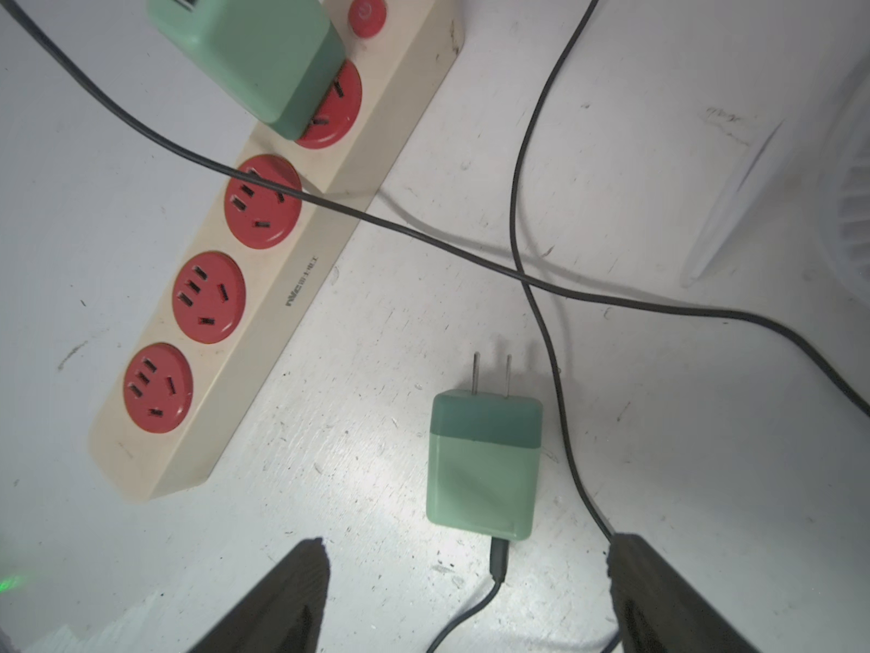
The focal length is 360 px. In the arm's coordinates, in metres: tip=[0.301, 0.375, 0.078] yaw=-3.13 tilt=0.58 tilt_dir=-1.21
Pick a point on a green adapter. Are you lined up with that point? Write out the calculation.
Green adapter: at (257, 61)
Where the gripper would land: (468, 497)
Offset right in the picture ≈ -0.060 m
Offset up in the picture ≈ 0.134 m
Picture right, in the arm's axes = (cos(yaw), sin(yaw)) = (cos(-3.13), sin(-3.13)) = (-1.000, -0.012)
Picture up, in the arm's axes = (-sin(yaw), cos(yaw)) = (0.012, -1.000)
Move = offset right * picture right + offset up * picture up = -0.060 * (-1.000, -0.012) + 0.134 * (0.012, -1.000) = (0.062, -0.133) m
New position = tip + move = (0.301, 0.375) + (0.062, -0.133) = (0.363, 0.242) m
Distance to move = sqrt(0.062^2 + (-0.133)^2) = 0.147 m
Lined up (within 0.02 m)? 0.147 >= 0.02, so no
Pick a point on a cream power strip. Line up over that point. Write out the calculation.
Cream power strip: at (292, 305)
Where the gripper would land: (468, 497)
Offset right in the picture ≈ -0.083 m
Offset up in the picture ≈ 0.071 m
Picture right, in the arm's axes = (cos(yaw), sin(yaw)) = (cos(-3.13), sin(-3.13)) = (-1.000, -0.012)
Picture up, in the arm's axes = (-sin(yaw), cos(yaw)) = (0.012, -1.000)
Move = offset right * picture right + offset up * picture up = -0.083 * (-1.000, -0.012) + 0.071 * (0.012, -1.000) = (0.084, -0.070) m
New position = tip + move = (0.301, 0.375) + (0.084, -0.070) = (0.385, 0.305) m
Distance to move = sqrt(0.084^2 + (-0.070)^2) = 0.109 m
Lined up before moving (within 0.02 m)? 0.109 >= 0.02, so no
